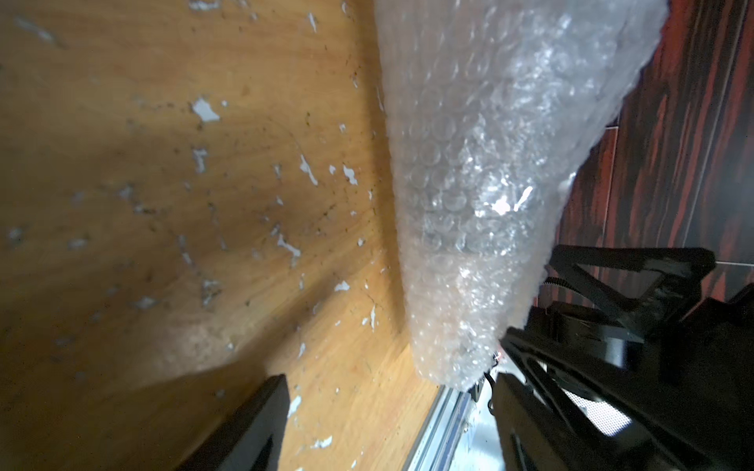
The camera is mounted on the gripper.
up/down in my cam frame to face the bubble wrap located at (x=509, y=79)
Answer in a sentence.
To line up on the bubble wrap located at (x=509, y=79), the camera view shows the gripper should go up.
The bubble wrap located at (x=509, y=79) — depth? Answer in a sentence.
The distance from the camera to the bubble wrap located at (x=509, y=79) is 8.6cm.
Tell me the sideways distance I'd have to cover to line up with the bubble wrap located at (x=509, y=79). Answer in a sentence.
The sideways correction needed to align the end effector with the bubble wrap located at (x=509, y=79) is 4.1cm to the right.
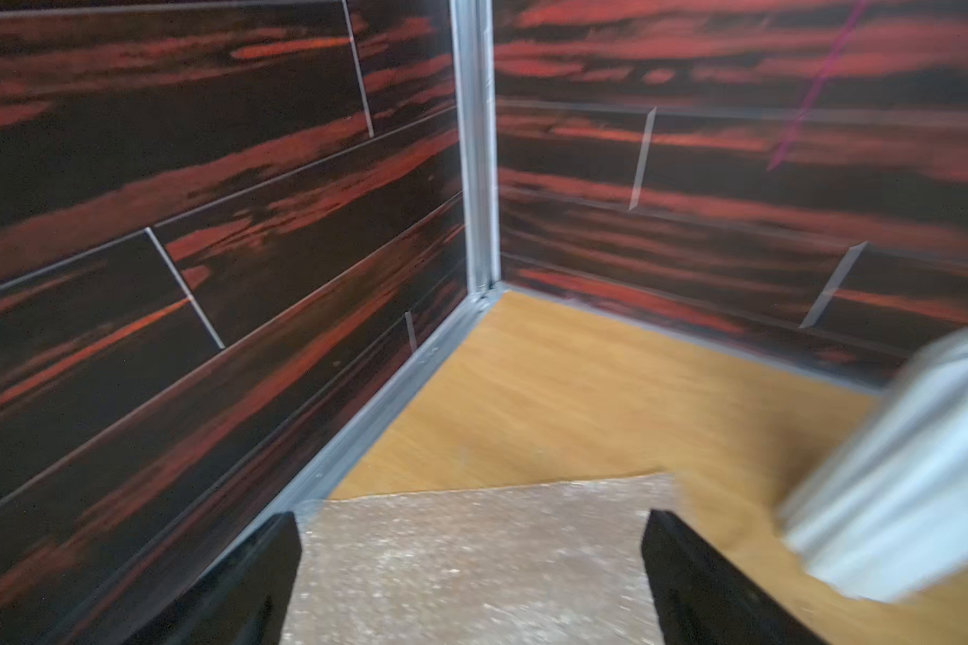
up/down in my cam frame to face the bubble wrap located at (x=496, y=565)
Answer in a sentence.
To line up on the bubble wrap located at (x=496, y=565), the camera view shows the gripper should go down.
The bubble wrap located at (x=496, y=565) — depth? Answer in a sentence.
The distance from the camera to the bubble wrap located at (x=496, y=565) is 31.4cm.
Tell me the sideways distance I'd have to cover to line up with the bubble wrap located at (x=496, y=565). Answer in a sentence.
The sideways correction needed to align the end effector with the bubble wrap located at (x=496, y=565) is 3.3cm to the right.
